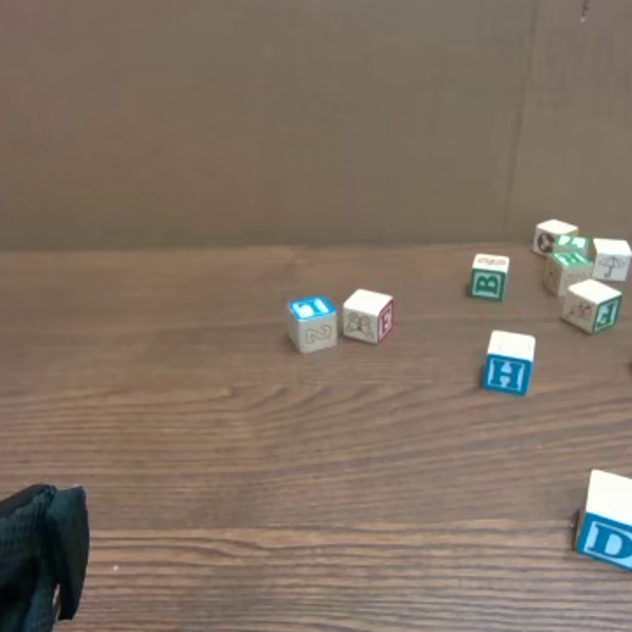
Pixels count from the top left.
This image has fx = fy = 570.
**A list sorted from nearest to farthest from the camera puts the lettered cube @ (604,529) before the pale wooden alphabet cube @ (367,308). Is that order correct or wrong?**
correct

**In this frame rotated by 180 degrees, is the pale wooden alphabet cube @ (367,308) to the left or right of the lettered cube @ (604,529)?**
right

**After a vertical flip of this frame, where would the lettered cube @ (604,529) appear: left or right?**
right

